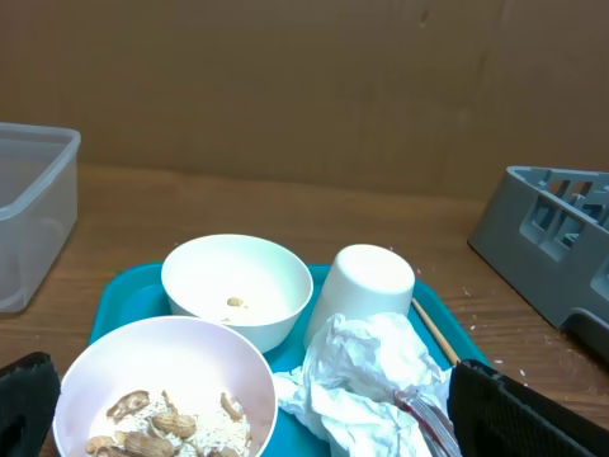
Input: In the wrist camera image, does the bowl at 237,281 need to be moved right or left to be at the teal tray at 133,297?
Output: left
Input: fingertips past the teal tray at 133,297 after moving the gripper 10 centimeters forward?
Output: nope
